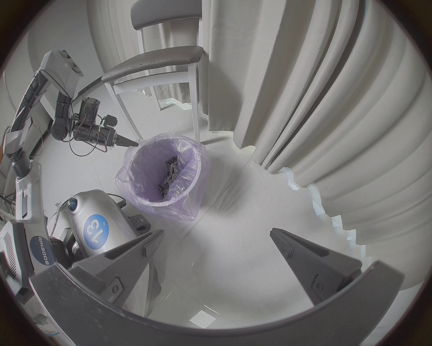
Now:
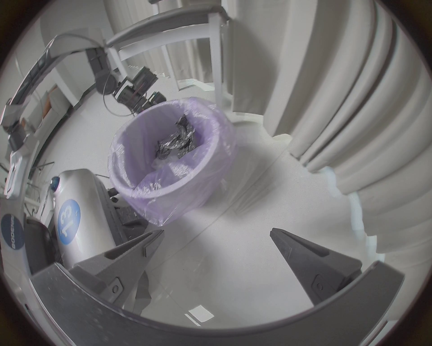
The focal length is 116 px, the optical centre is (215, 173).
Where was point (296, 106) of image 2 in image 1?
[256, 126]
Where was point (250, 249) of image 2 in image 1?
[231, 235]
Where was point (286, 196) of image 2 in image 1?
[253, 194]
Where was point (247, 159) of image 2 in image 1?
[222, 169]
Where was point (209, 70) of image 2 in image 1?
[186, 93]
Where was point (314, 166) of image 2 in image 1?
[273, 169]
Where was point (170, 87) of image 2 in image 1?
[151, 106]
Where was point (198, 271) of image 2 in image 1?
[194, 258]
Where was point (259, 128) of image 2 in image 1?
[230, 142]
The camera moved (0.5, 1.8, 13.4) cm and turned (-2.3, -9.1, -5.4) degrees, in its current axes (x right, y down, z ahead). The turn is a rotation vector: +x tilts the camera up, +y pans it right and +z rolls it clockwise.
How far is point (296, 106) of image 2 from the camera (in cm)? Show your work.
Match in image 1: (256, 126)
Lens distortion: too large to triangulate
Estimated depth ≈ 30.8 cm
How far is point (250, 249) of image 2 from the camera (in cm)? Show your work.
Match in image 1: (231, 235)
Lens distortion: too large to triangulate
Estimated depth ≈ 30.9 cm
